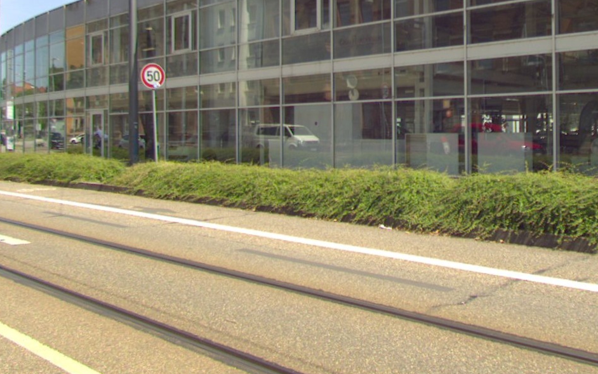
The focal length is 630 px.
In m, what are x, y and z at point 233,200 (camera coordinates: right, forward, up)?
(-1.26, 12.66, -0.23)

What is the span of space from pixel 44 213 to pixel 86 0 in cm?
1809

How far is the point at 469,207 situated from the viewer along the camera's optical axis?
8.85 meters

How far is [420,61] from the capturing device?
15042 millimetres

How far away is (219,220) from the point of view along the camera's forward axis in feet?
35.5

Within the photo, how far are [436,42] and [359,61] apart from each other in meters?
2.15

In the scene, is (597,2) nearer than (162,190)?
No

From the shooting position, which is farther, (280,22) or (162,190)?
(280,22)

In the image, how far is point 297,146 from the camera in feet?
62.6

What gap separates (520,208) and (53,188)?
554 inches

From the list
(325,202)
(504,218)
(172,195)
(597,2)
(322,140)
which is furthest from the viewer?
(597,2)

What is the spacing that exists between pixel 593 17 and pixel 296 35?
13.9 m

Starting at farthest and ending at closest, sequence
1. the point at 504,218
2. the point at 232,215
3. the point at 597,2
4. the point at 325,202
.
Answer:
the point at 597,2, the point at 232,215, the point at 325,202, the point at 504,218

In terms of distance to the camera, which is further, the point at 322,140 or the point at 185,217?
the point at 322,140

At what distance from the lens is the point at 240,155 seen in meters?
25.5

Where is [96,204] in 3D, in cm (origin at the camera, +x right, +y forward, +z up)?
(-423, 1401, -33)

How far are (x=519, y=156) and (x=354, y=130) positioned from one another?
16.7 ft

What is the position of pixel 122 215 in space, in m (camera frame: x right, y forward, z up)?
(-3.15, 11.93, -0.48)

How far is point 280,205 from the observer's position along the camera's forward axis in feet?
38.2

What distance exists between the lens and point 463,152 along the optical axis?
1531 centimetres

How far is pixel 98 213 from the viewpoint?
1228 centimetres

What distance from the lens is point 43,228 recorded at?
10.4 meters

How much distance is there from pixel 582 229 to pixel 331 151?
417 inches
